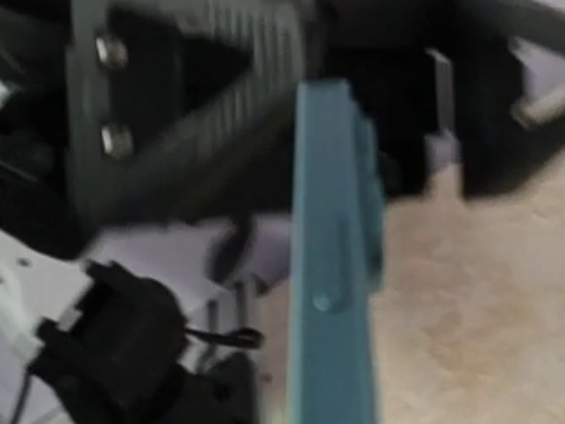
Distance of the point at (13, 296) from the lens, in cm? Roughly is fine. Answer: ~50 cm
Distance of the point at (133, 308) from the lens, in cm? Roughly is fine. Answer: ~51 cm
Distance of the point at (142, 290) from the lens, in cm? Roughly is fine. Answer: ~52 cm
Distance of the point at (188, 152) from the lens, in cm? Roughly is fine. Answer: ~19 cm
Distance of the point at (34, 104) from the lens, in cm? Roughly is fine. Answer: ~34 cm
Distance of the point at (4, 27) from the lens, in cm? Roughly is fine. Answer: ~30 cm
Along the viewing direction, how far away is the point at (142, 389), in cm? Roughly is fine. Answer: ~51 cm
